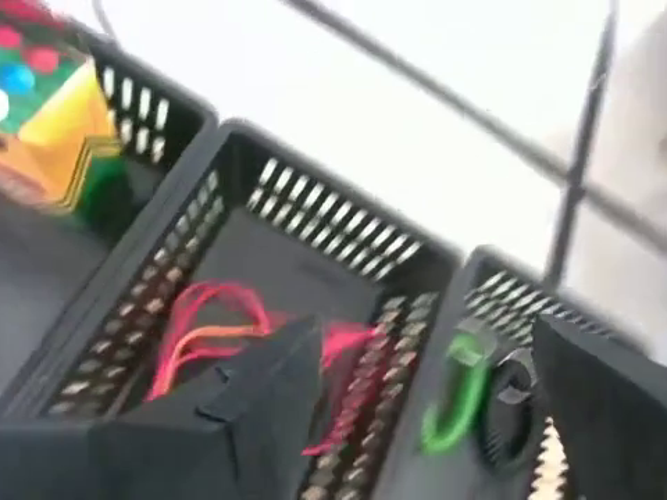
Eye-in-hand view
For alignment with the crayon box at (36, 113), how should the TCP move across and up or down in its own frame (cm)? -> left by 9.2, then up by 5.0
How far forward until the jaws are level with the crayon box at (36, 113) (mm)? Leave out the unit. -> 10
